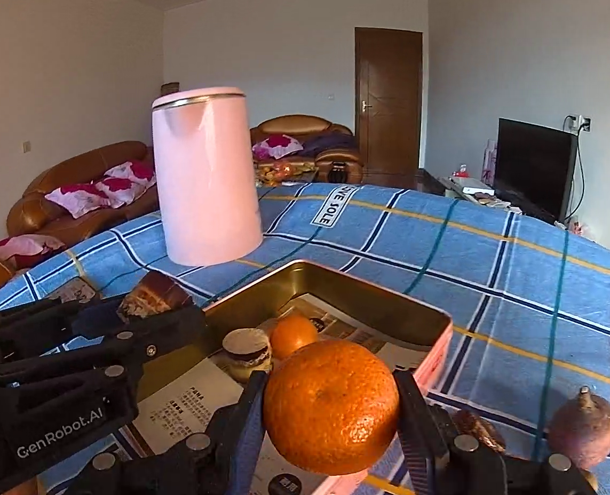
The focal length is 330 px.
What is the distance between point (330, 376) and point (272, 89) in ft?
14.482

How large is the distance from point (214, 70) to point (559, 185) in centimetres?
415.2

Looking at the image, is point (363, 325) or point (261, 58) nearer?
point (363, 325)

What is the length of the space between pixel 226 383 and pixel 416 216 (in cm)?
30.0

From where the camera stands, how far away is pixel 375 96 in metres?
3.963

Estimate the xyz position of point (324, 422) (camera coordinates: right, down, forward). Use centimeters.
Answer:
(0.5, 4.9, 8.3)

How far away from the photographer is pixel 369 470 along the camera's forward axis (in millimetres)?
151

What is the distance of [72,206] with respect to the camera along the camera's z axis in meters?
1.839

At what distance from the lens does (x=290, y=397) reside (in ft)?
0.296

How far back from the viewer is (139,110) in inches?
140.90

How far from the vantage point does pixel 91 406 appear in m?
0.071

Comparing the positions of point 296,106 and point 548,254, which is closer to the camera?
point 548,254

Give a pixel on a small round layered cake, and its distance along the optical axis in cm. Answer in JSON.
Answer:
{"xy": [248, 352], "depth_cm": 20.4}

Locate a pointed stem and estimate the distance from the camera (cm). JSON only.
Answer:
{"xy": [586, 401], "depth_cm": 11.7}

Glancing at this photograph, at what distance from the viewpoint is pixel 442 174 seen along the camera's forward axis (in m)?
3.464

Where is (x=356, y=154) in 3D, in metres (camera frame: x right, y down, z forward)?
(0.533, -0.994, 3.370)

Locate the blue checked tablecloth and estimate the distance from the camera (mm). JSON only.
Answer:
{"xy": [539, 301], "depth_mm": 273}

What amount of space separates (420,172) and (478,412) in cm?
453.3

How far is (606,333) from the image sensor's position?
0.717 ft

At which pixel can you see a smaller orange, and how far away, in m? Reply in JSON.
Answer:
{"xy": [293, 335], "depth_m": 0.226}

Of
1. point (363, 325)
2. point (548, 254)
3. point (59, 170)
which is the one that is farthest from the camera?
point (59, 170)
